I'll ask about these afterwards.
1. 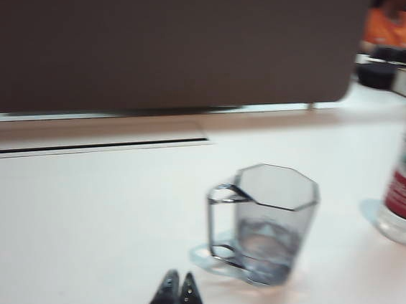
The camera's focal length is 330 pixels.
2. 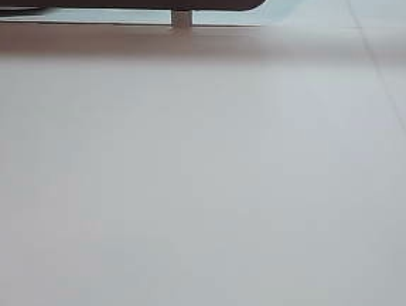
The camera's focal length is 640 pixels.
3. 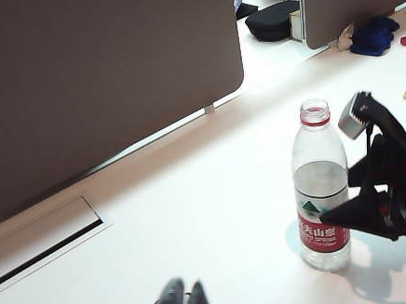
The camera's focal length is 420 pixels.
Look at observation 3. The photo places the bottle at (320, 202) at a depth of 45.7 cm.
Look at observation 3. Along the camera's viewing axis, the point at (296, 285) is 53.0 cm out.
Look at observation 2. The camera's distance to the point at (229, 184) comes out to 43.6 cm.
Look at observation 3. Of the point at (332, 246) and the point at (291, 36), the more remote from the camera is the point at (291, 36).
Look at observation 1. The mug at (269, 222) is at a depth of 28.8 cm.
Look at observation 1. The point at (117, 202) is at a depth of 44.2 cm.
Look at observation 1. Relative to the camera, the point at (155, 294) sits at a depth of 31.4 cm.
